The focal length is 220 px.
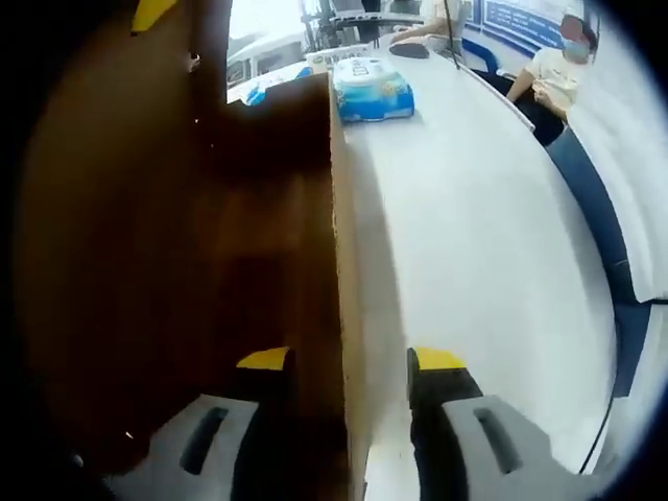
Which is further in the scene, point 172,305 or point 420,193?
point 420,193

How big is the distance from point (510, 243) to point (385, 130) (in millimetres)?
184

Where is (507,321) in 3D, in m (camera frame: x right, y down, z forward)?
(0.123, 0.051, 0.129)

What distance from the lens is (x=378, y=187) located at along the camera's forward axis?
0.642 ft

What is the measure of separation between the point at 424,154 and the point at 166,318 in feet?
0.932

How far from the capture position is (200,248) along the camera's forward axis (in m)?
0.171

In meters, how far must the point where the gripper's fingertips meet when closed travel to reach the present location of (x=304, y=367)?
0.045

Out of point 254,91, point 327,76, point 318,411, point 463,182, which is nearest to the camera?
point 318,411

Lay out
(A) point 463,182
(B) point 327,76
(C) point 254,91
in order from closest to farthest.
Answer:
(B) point 327,76 → (A) point 463,182 → (C) point 254,91

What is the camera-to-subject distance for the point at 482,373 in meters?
0.119

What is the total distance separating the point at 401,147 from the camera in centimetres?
21.4

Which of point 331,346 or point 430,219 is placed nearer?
point 331,346

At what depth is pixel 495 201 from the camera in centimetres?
17.0

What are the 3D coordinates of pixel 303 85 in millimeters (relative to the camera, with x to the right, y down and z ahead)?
(-39, -155, 155)

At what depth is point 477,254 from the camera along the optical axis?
6.09 inches

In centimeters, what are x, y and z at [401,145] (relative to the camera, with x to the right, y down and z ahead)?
(6.0, -11.9, 21.5)

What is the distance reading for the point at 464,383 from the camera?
0.231 ft

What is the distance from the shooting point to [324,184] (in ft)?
0.674

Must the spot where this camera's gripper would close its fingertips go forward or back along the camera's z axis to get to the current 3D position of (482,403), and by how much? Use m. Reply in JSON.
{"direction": "back", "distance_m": 0.070}

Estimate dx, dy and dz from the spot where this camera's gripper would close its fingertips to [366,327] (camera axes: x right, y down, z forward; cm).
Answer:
(1.7, 0.0, 2.4)

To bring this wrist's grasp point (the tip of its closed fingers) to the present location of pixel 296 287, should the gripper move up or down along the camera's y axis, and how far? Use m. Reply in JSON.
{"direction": "up", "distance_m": 0.025}

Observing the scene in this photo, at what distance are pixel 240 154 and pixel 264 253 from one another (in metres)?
0.124

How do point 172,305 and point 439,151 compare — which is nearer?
point 172,305

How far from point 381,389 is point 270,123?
0.836 ft

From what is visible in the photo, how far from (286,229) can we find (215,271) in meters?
0.078

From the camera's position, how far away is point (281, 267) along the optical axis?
17.5 cm

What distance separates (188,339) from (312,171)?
0.197m
